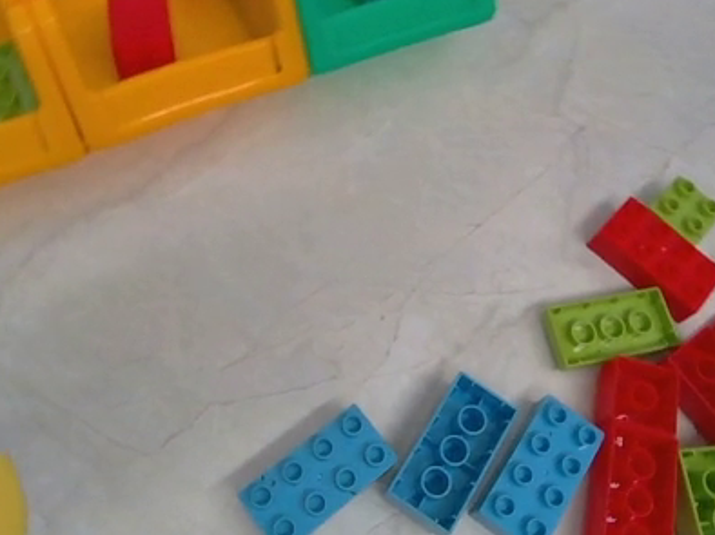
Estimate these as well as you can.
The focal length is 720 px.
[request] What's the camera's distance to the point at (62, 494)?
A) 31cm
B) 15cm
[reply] A
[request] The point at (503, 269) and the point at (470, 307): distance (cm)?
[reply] 3cm.
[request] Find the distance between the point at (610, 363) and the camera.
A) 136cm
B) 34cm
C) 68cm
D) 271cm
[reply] B
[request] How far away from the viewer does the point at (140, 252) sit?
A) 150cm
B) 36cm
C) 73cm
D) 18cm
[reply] B
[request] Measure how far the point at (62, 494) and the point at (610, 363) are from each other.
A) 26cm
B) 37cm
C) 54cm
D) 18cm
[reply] A
